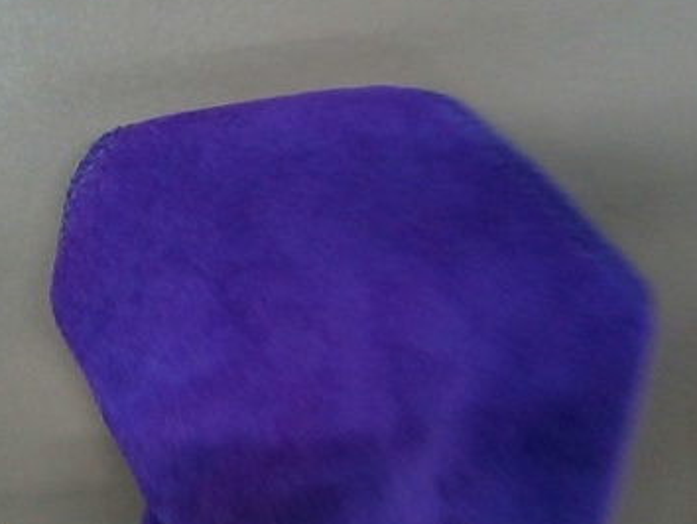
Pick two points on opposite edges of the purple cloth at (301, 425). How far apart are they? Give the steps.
Actual span ≈ 13.7 cm
Edges: (121, 449), (634, 382)
Apparent span = √((634 - 121)² + (449 - 382)²) = 517 px
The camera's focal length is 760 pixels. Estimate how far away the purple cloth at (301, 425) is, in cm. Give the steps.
Depth = focal length · actual span / apparent span = 760 · 13.7 / 517 = 20.1 cm
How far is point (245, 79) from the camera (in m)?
0.191
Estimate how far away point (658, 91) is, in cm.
19.1
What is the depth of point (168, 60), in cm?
19.0
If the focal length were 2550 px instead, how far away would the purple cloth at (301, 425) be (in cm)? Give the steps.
Depth = focal length · actual span / apparent span = 2550 · 13.7 / 517 = 67.6 cm
